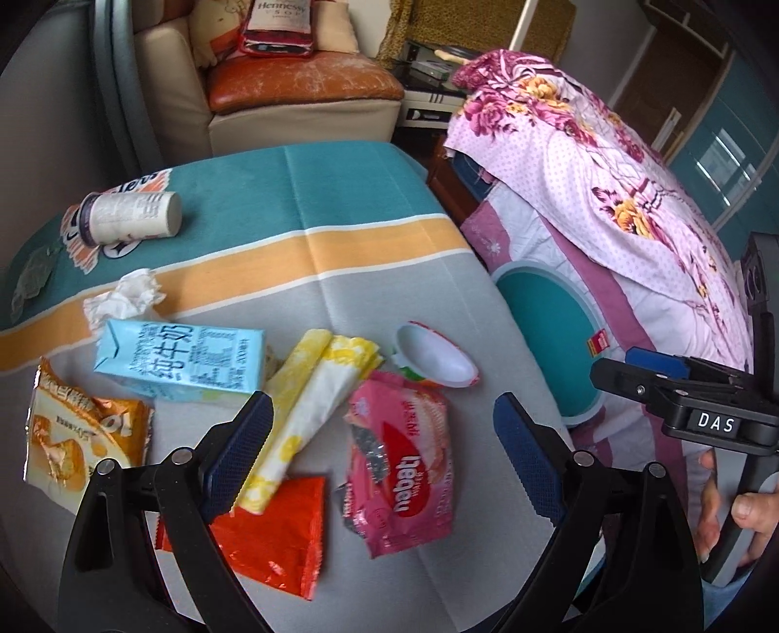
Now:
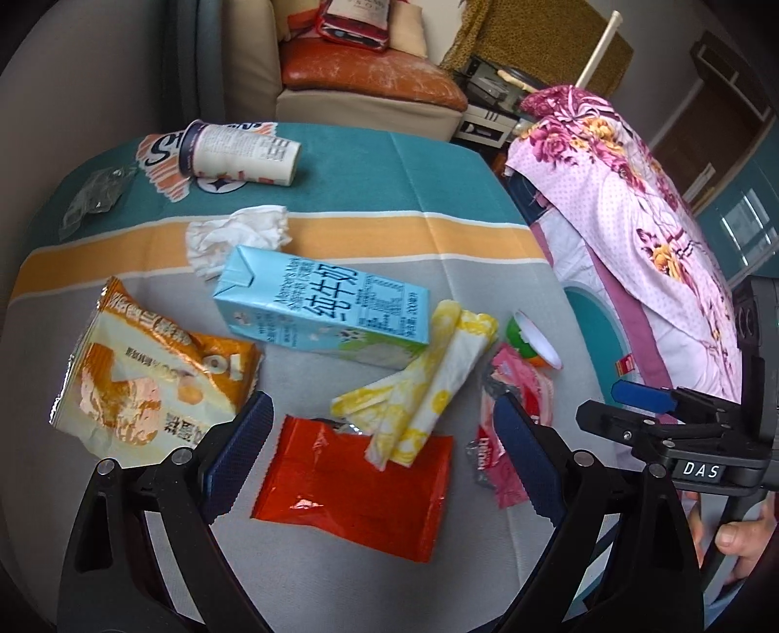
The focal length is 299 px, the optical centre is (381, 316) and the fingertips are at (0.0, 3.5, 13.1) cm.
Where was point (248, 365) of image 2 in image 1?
[137, 421]
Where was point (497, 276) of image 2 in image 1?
[394, 282]
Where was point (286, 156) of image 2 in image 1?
[159, 211]
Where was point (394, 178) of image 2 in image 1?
[278, 199]
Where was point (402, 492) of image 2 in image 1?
[272, 533]
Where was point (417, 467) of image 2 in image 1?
[283, 510]
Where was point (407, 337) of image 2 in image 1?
[235, 389]
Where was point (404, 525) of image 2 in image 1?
[283, 565]
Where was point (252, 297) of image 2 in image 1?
[116, 367]
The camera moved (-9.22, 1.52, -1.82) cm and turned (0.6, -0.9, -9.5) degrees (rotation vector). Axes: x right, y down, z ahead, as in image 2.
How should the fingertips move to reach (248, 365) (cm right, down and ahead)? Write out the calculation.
Match in image 1: (137, 421)
Lens distortion: too large to triangulate
Estimated depth ~ 16.0 cm
Right of the camera ~ -7.7 cm
Down from the camera ~ 2.9 cm
Offset = (right, down, depth) - fingertips = (-7.7, 2.9, 16.0) - (0.0, 3.5, 13.1) = (-7.7, -0.6, 2.9) cm
Would closing now pinch that exact spot? no
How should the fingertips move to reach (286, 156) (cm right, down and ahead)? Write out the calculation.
Match in image 1: (159, 211)
Lens distortion: too large to triangulate
Estimated depth ~ 21.9 cm
Right of the camera ~ -8.0 cm
Down from the camera ~ -13.6 cm
Offset = (right, down, depth) - fingertips = (-8.0, -13.6, 21.9) - (0.0, 3.5, 13.1) = (-8.0, -17.1, 8.8) cm
Would closing now pinch that exact spot? no
